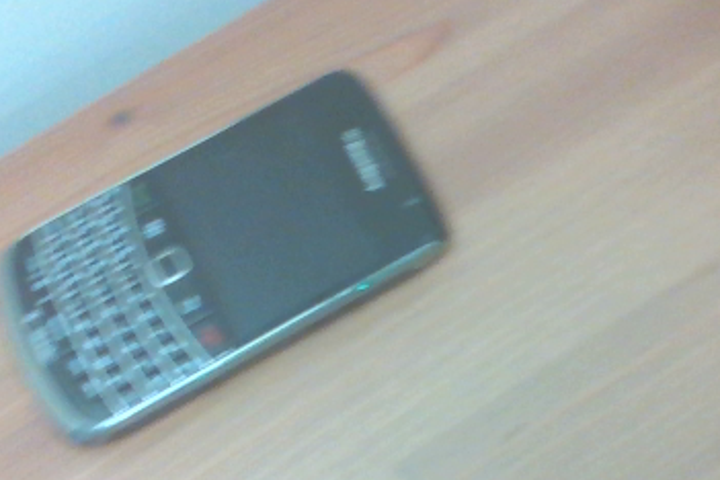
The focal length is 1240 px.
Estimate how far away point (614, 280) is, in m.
0.303
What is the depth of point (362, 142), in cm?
30.5
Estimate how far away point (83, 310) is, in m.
0.296
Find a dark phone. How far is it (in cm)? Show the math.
Pixel: (193, 267)
Edge pixels: (22, 362), (404, 150)
Span in the image = √((404 − 22)² + (362 − 150)²) = 437 px
Actual span ≈ 10.4 cm
Distance = focal length × actual span / span in the image = 1240 × 10.4 / 437 = 29.5 cm
